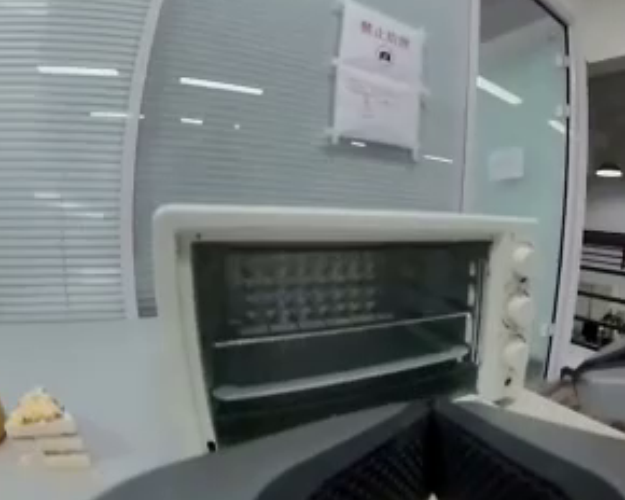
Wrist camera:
Looking from the camera, how much further away is pixel [621, 31] than pixel [317, 113]?
19.4 centimeters
what is distance of the oven near [337, 311] to the camera
55.3 centimeters
Along the viewing direction, how far away is pixel [567, 42]?
131.2 centimeters
What's the camera's distance to pixel [427, 156]?
105.4 centimeters
Report the depth value at pixel [203, 117].
82.1 centimeters
depth from camera for pixel [354, 3]
88.4 centimeters
